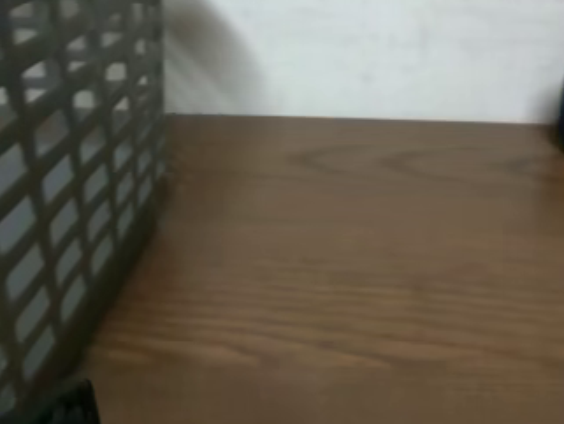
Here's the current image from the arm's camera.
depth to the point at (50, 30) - 0.246m.
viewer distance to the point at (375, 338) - 0.337m.
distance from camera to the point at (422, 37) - 0.566m.
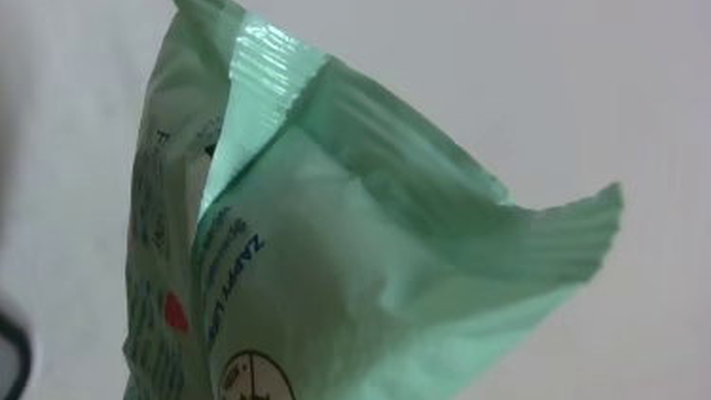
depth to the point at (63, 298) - 0.248m.
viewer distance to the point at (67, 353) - 0.263m.
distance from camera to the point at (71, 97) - 0.204m.
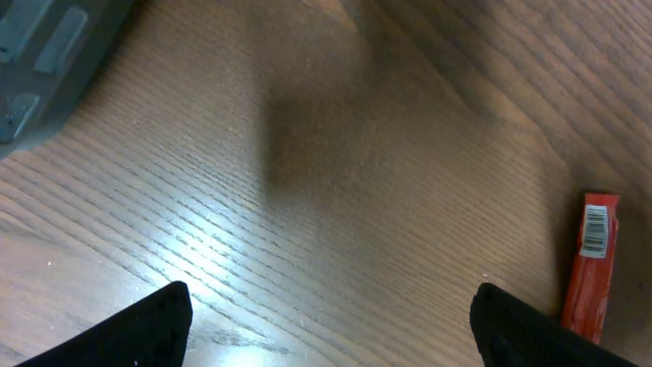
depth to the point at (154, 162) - 0.180m.
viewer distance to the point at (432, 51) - 0.192m.
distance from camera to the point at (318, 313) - 0.202m.
